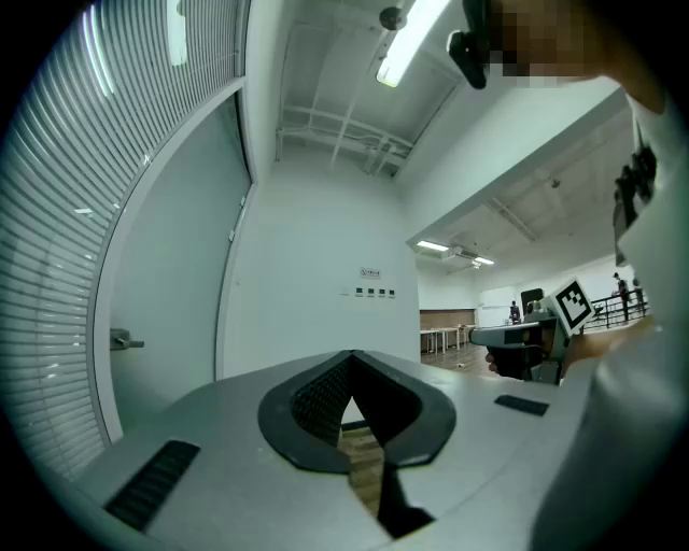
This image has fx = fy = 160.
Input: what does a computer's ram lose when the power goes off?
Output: the data stored in it
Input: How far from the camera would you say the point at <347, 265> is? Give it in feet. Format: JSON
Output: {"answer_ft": 5.3}
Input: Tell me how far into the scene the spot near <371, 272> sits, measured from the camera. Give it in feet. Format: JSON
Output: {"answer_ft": 5.5}
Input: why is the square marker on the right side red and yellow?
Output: it's actually black and white, not red and yellow.
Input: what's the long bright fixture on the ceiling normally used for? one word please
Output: lighting
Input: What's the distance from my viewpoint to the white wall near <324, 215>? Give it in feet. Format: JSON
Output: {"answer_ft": 5.4}
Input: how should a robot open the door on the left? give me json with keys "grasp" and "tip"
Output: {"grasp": "the metal lever handle", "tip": "turn the lever gently before moving the door, and don't force it if it resists"}
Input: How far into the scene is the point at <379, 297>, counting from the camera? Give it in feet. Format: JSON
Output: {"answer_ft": 5.4}
